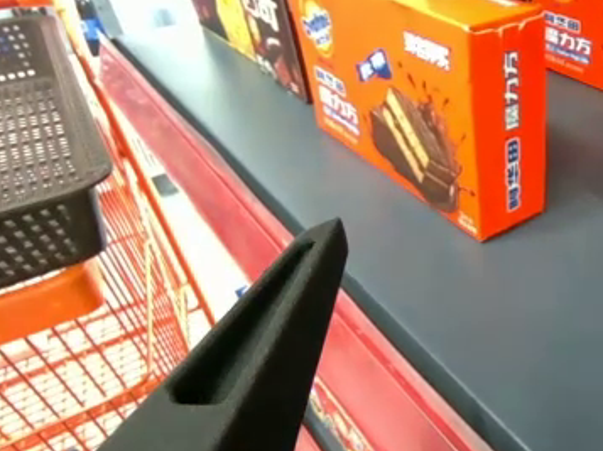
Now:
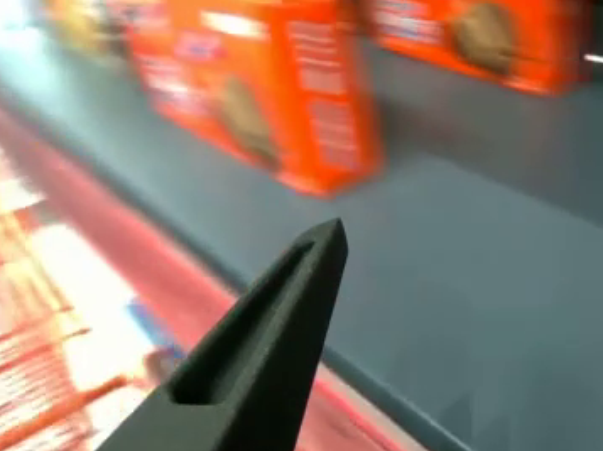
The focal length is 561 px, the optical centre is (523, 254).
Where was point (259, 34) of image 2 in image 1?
[456, 62]
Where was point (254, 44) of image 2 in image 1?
[448, 72]
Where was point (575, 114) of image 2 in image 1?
out of view
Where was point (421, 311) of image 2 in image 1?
out of view
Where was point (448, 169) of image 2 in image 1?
out of view
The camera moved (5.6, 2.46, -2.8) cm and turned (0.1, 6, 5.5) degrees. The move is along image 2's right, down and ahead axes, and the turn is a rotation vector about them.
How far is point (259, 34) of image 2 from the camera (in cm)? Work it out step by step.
Match in image 1: (456, 62)
Lens distortion: small
With the camera's turn undone = (456, 62) rotated by (-0.1, -6, -5.5) degrees = (377, 70)
Parallax in x = 377 - 259 = 118 px
Pixels from centre = 377 - 523 = -146 px
Depth = (focal length * move right - pixels from centre * move ahead) / parallax = (561 * 5.6 - (-146) * (-2.8)) / 118 = (3141.6 - 408.8) / 118 = 2732.8 / 118 = 23.2 cm
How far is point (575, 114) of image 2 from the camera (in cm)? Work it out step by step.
Match in image 1: out of view, so can't triangulate
Depth: about 37.5 cm
